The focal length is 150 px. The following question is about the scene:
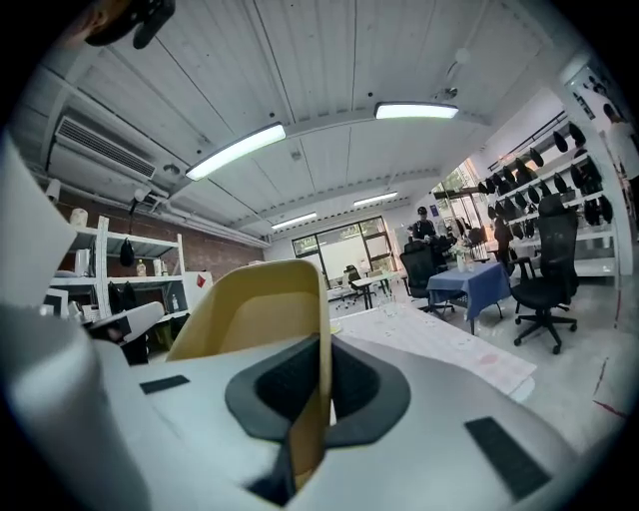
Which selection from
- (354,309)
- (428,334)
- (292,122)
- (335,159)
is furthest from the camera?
(354,309)

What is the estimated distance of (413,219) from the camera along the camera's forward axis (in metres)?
4.61

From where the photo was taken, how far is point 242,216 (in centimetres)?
337.2

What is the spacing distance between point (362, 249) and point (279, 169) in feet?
11.37

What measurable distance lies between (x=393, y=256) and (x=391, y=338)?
4.72 metres

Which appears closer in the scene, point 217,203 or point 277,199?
point 217,203

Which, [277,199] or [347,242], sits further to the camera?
[347,242]

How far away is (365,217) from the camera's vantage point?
4.78 m

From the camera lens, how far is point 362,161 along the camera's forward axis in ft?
8.32

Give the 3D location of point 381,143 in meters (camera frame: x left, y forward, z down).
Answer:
(-1.015, 2.094, -1.950)

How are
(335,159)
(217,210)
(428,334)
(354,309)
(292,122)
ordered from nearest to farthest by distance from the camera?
(428,334) → (292,122) → (335,159) → (217,210) → (354,309)

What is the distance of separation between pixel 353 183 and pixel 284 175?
5.545 ft

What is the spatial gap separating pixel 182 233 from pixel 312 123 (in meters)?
2.77

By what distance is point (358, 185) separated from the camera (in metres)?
3.35

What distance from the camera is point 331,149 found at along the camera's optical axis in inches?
81.82

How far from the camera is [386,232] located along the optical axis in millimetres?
4703

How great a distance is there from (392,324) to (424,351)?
0.806 ft

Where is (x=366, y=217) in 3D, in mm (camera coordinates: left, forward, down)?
(-1487, 4780, -1365)

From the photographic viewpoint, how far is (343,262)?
15.800ft

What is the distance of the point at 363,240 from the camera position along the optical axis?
4.78m

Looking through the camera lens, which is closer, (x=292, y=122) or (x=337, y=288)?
(x=292, y=122)

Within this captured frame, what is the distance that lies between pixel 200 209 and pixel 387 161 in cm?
389.4

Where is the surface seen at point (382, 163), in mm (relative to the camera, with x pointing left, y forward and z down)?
(-1257, 2690, -1964)
